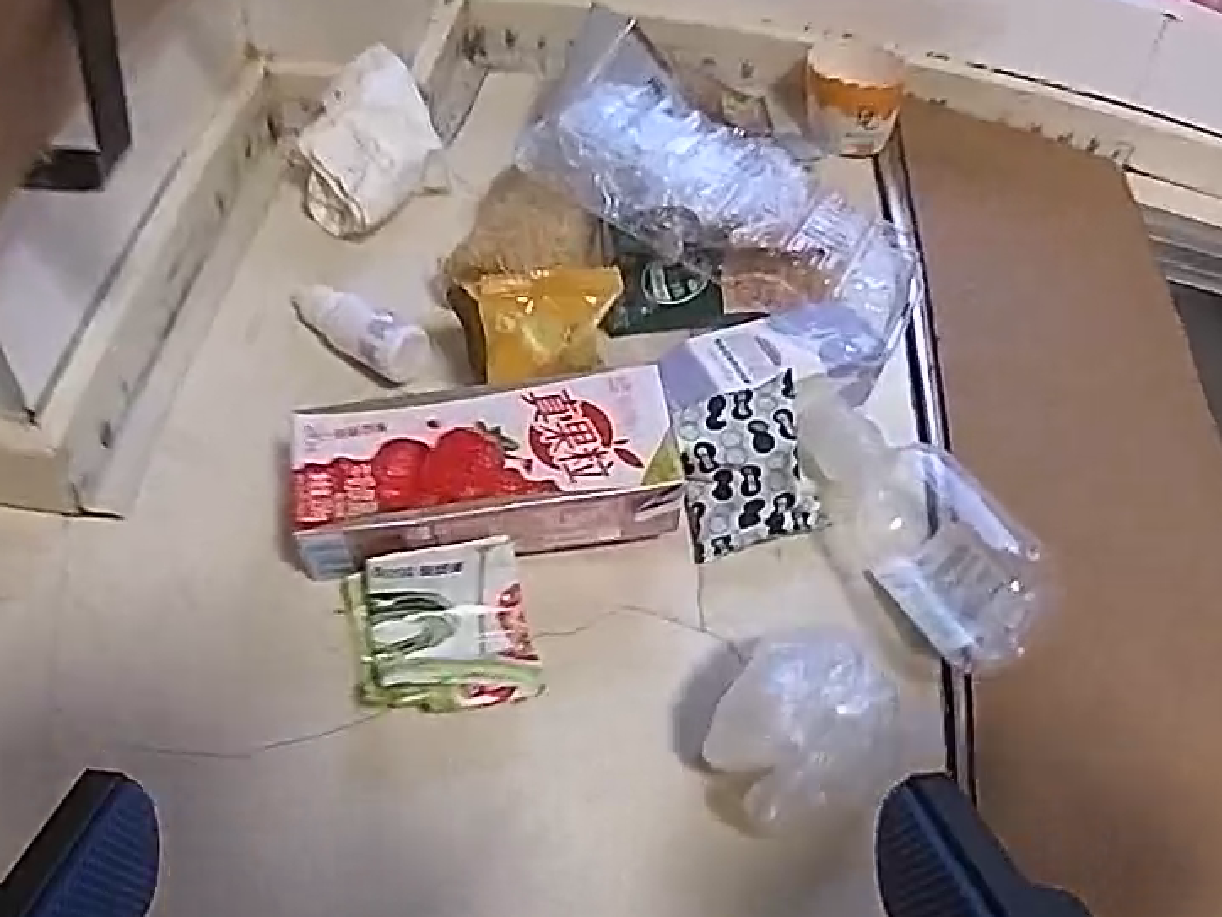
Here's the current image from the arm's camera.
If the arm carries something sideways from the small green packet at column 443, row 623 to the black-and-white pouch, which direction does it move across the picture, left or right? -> right
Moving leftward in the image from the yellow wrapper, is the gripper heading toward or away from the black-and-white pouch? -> away from
